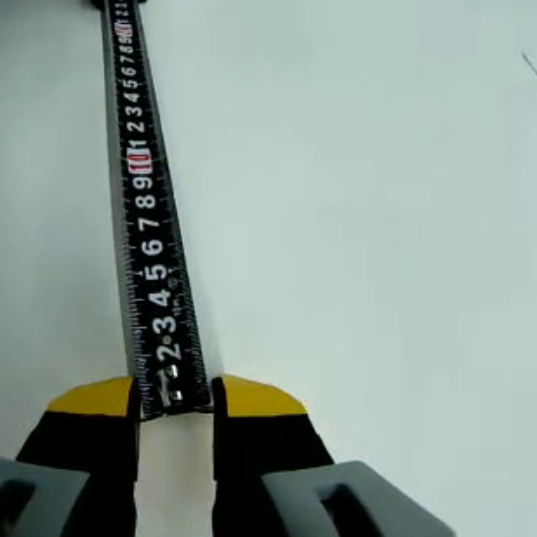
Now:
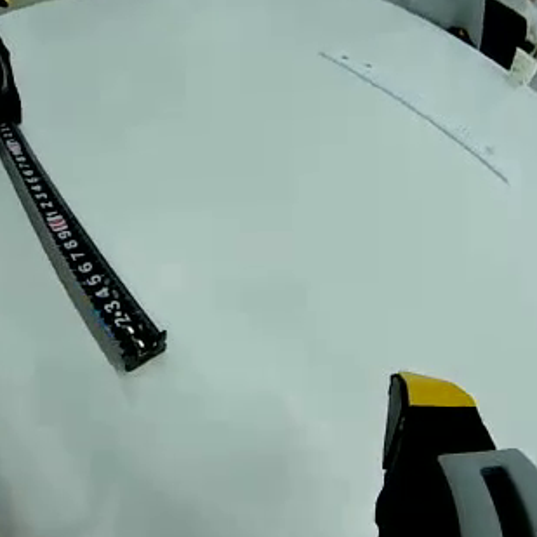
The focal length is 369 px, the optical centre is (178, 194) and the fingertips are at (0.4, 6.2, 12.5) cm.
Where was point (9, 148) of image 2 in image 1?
[116, 29]
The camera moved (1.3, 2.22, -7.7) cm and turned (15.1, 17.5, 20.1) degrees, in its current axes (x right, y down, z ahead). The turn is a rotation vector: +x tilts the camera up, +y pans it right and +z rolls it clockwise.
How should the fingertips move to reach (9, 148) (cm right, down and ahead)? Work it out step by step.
In image 1: (116, 29)
Lens distortion: too large to triangulate
Depth ≈ 27.6 cm
Right of the camera ≈ -13.7 cm
Down from the camera ≈ -3.7 cm
From the fingertips = (right, down, depth) - fingertips = (-13.7, -3.7, 27.6) - (0.4, 6.2, 12.5) = (-14.1, -9.9, 15.1) cm
Would the fingertips close on that exact spot? no
